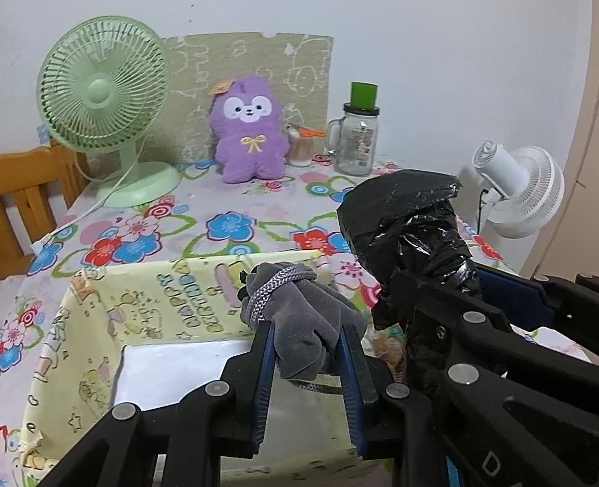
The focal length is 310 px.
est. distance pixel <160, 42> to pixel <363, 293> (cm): 43
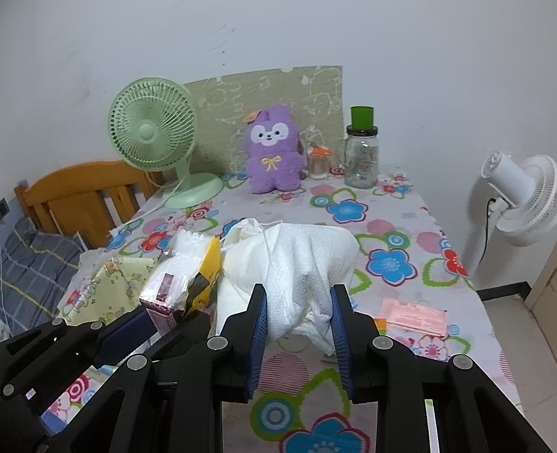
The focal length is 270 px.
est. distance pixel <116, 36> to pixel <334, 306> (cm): 90
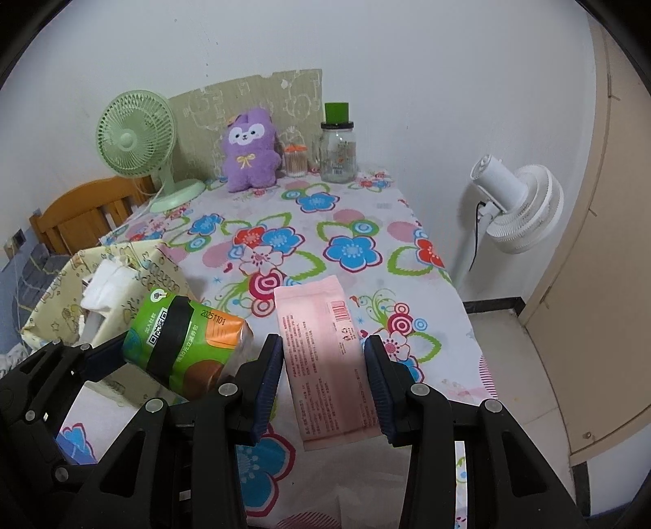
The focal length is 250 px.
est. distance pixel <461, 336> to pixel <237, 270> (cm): 29
